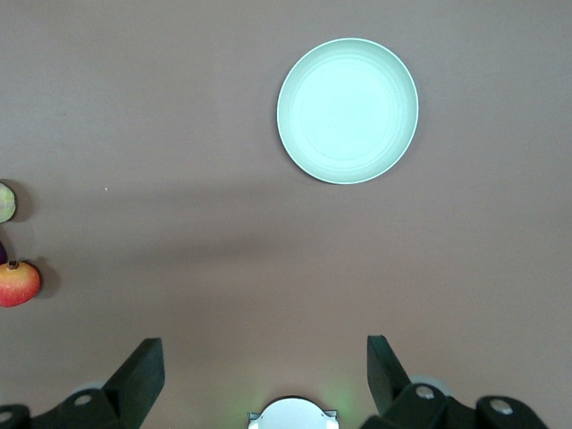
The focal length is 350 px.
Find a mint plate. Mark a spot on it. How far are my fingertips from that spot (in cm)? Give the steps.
Where the fingertips would meet: at (265, 341), depth ≈ 16.4 cm
Mint plate: at (348, 109), depth ≈ 56.5 cm
Forward = object depth - fingertip depth = 56.5 - 16.4 = 40.1 cm
Right of the fingertips ≈ 10.9 cm
Down from the fingertips ≈ -23.4 cm
Distance = √(forward² + right² + down²) = √(40.1² + 10.9² + (-23.4)²) = 47.7 cm
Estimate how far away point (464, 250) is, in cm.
62.4
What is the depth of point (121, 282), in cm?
65.4
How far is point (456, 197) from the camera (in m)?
0.600
